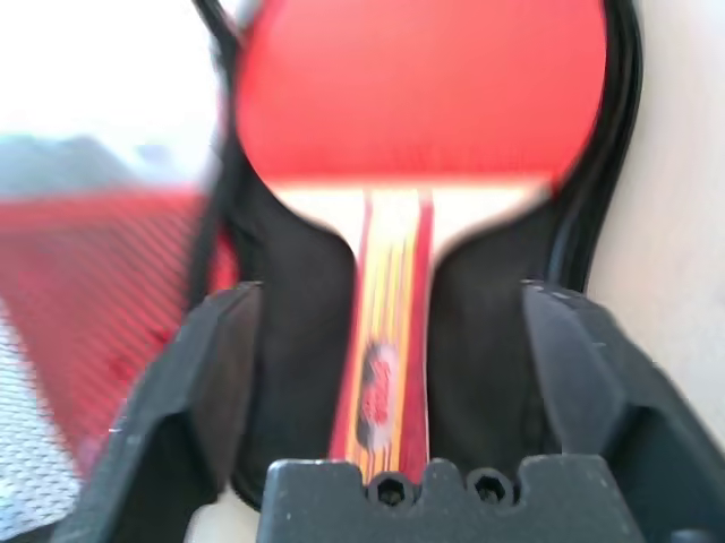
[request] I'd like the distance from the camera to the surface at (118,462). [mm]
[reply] 64
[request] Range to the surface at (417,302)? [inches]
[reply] 5.9
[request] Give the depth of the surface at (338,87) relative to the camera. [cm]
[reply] 18.6
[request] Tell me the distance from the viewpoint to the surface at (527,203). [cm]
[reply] 15.4
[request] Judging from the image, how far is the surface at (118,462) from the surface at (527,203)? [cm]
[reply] 13.9
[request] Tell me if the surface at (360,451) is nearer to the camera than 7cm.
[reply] no
